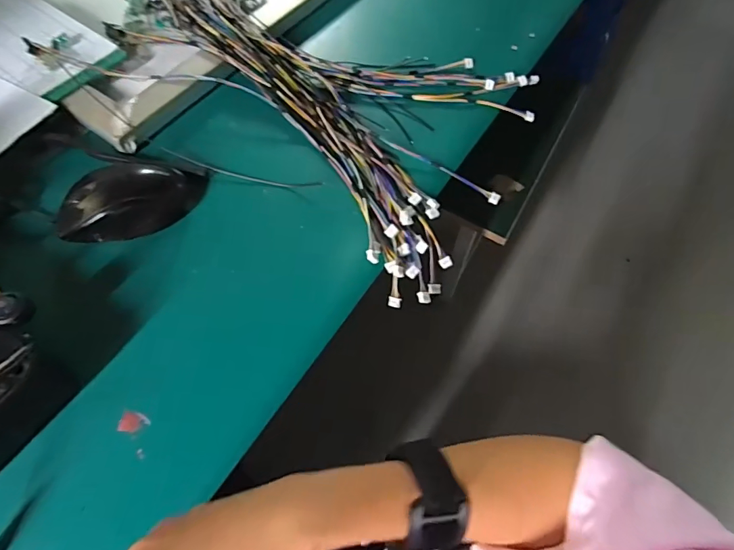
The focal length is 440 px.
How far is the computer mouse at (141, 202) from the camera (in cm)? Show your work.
Edge pixels: (61, 202), (199, 202)
Physical size ≈ 11.5 cm
Apparent size = 199 - 61 = 138 px
Depth = focal length × physical size / apparent size = 440 × 11.5 / 138 = 36.7 cm
